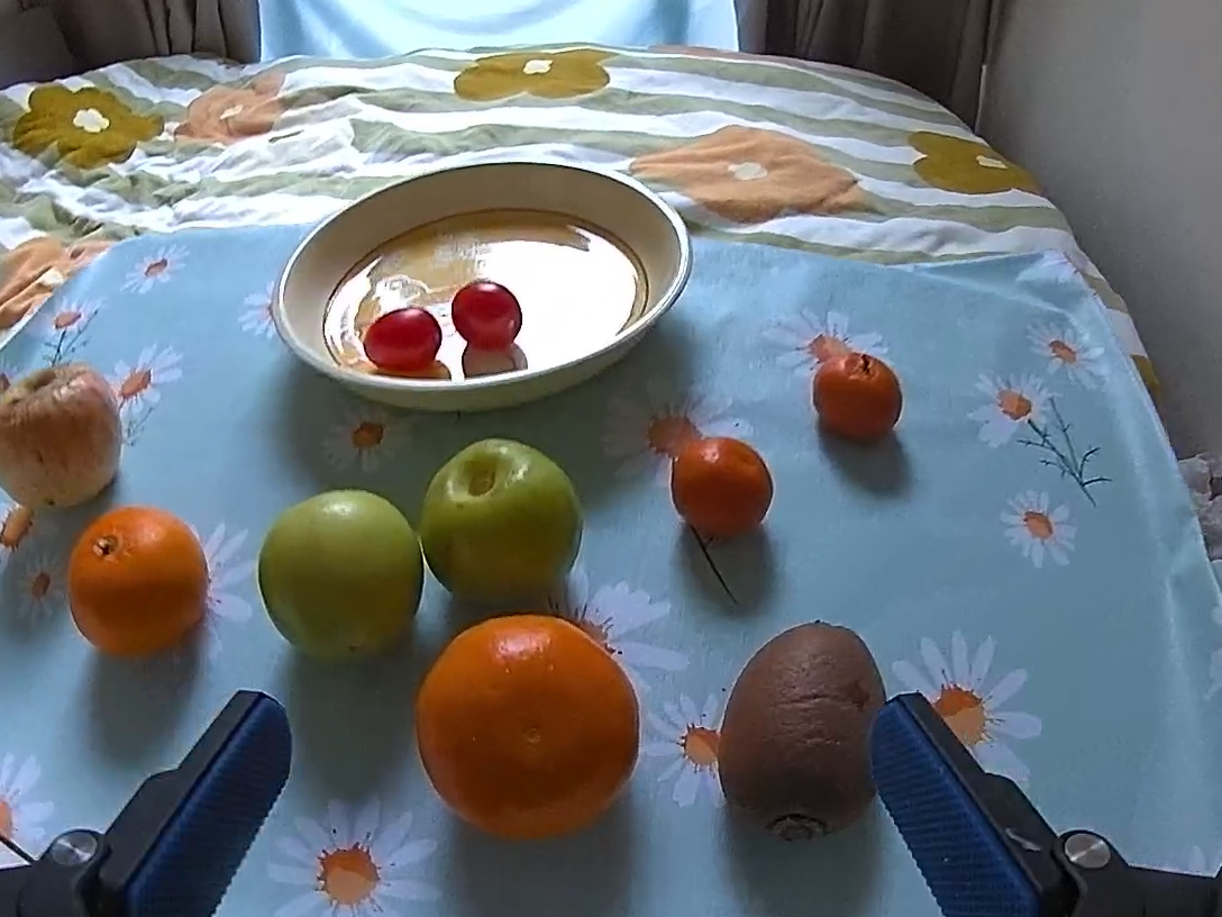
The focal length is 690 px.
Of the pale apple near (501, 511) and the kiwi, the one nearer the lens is the kiwi.
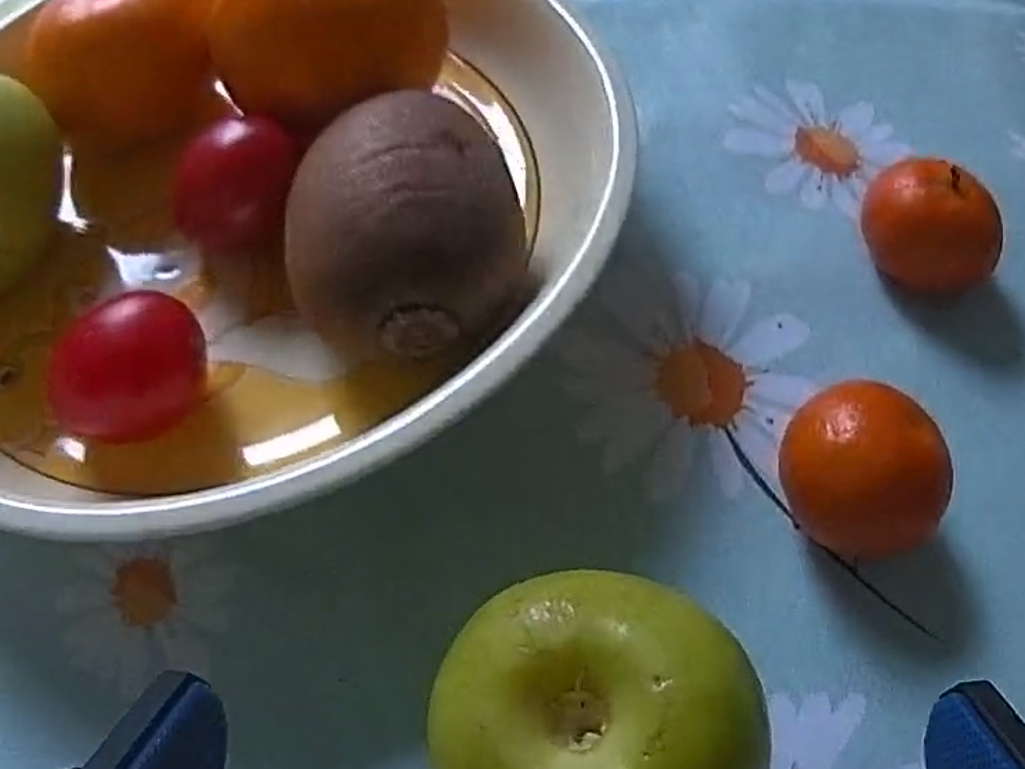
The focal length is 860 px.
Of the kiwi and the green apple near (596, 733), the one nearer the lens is the green apple.
